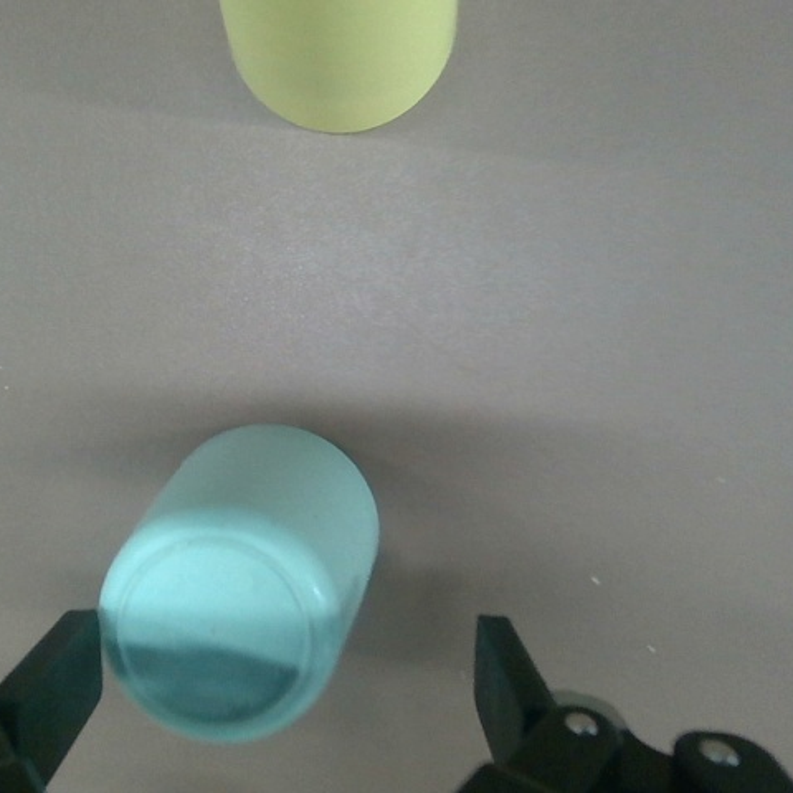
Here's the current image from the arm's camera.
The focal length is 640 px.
10 cm: is the cup at (235, 587) wider than that?
=> No.
From the camera, how far is the cup at (235, 587) (centimetres)? Reply in plain English.
=> That's 13.4 cm.
